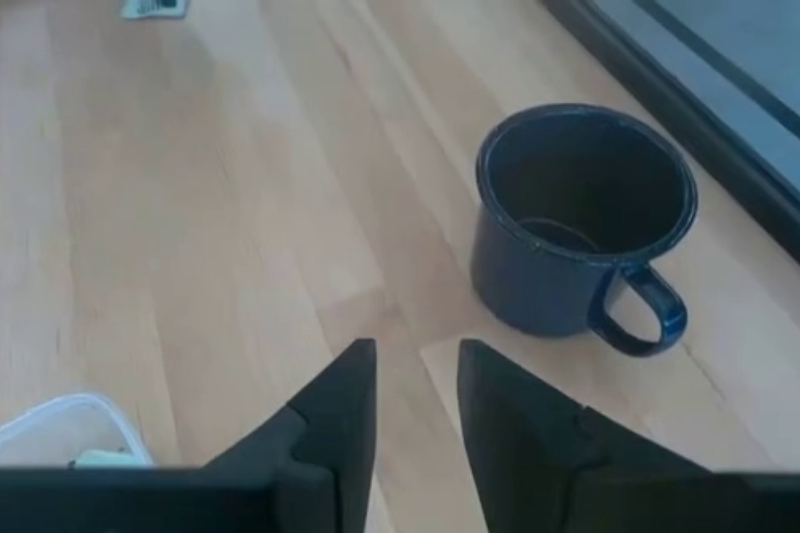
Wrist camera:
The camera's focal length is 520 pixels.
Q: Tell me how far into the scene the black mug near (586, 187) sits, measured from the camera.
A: Close to 30.4 centimeters.
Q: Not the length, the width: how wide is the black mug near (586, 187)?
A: 9.2 centimeters, roughly.
